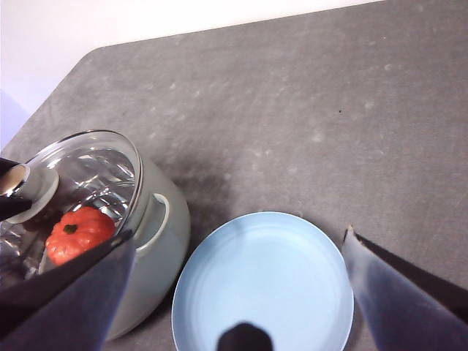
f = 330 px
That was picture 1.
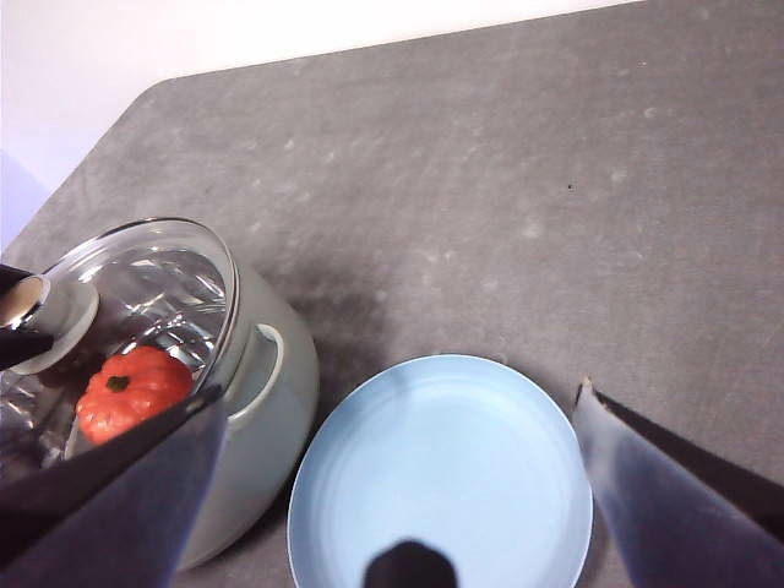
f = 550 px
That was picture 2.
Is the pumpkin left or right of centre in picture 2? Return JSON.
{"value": "left"}
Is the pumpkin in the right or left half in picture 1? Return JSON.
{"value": "left"}
